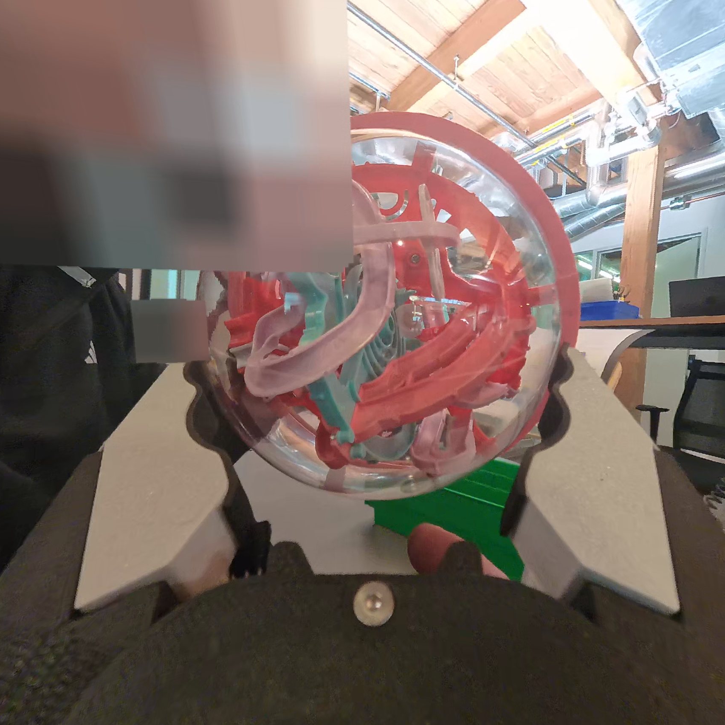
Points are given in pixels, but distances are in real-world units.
Q1. Let me check the distance from the spot at (328,306) to the spot at (307,430).
A1. 1.7 in.

Q2. Depth of the spot at (307,430) from the viewer?
A2. 4.7 in.

Q3. How far is the spot at (420,88) from where the picture was taken?
A3. 113.7 in.

Q4. Is the spot at (328,306) less than 7 in away from where the picture was taken?
A4. Yep.

Q5. please estimate depth for the spot at (506,475)
A5. 24.2 in.

